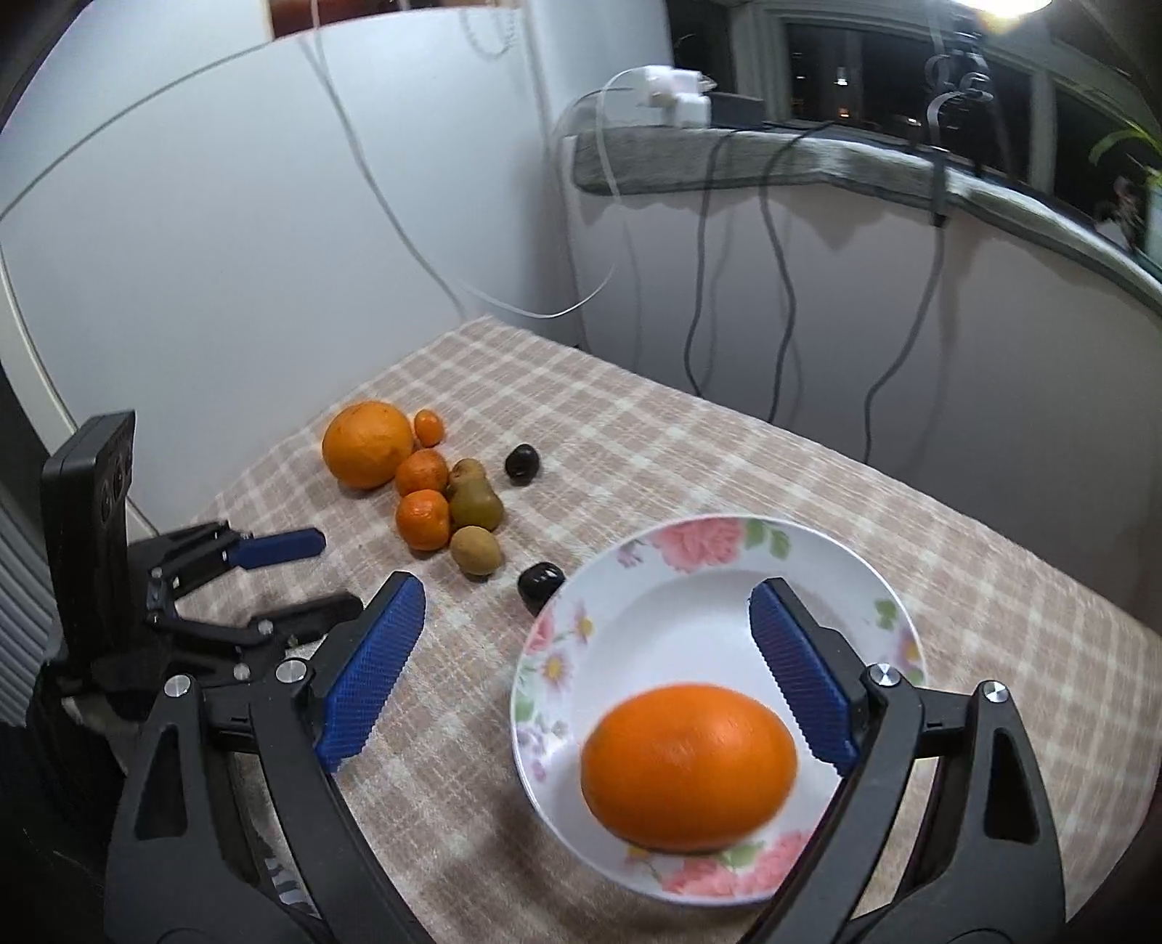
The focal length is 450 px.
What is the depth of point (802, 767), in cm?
14.2
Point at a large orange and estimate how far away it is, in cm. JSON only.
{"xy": [683, 768], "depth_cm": 10.7}
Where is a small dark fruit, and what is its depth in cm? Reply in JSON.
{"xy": [542, 578], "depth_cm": 22.4}
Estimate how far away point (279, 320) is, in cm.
34.7
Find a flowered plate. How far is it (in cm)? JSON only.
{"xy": [655, 611], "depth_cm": 20.7}
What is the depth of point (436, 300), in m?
0.479
